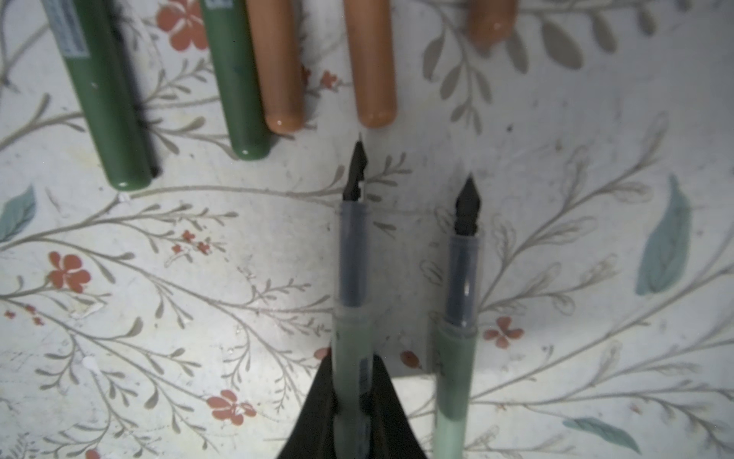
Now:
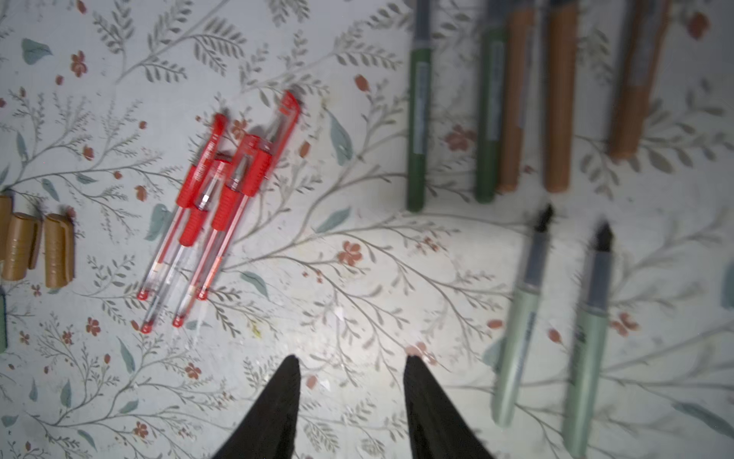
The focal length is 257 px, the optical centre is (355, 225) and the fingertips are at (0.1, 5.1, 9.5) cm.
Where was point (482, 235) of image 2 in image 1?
[276, 219]
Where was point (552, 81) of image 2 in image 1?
out of view
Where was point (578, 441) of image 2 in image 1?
out of view
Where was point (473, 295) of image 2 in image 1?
[285, 316]
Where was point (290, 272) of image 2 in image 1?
out of view
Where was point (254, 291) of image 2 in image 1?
out of view
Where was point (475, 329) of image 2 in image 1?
[299, 364]
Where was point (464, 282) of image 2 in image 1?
[266, 298]
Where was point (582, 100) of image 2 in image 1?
out of view
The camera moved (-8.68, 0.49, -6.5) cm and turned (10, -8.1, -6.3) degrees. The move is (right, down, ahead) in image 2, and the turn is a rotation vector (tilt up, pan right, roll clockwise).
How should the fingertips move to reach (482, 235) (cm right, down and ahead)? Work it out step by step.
Match in image 1: (276, 219)
Lens distortion: small
With the camera's turn undone = (276, 219) rotated by (-10, 8.1, 6.3) degrees = (313, 257)
Disparity in x = 313 − 482 = -169 px
Pixels from centre = 313 − 355 = -42 px
Depth = (focal length × move right − pixels from centre × move ahead) ÷ disparity = (257 × (-8.68) − (-42) × (-6.5)) ÷ (-169) = (-2230.76 − 273) ÷ (-169) = -2503.76 ÷ (-169) = 14.8 cm
Right of the camera = (x − centre x) × depth ÷ focal length = (482 − 355) × 14.8 ÷ 257 = 7.3 cm
Down from the camera = (y − centre y) × depth ÷ focal length = (235 − 225) × 14.8 ÷ 257 = 0.6 cm
Offset = (right, down, depth) − fingertips = (7.3, 0.6, 14.8) − (0.1, 5.1, 9.5) = (7.2, -4.5, 5.3) cm
Between the fingers? no
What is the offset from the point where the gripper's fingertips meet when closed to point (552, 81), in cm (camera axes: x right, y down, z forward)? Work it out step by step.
Match in image 1: out of view, so can't triangulate
Depth by eye ≈ 12.3 cm
Right of the camera ≈ 9.5 cm
Down from the camera ≈ -6.4 cm
Offset = (right, down, depth) − fingertips = (9.5, -6.4, 12.3) − (0.1, 5.1, 9.5) = (9.4, -11.5, 2.8) cm
Between the fingers? no
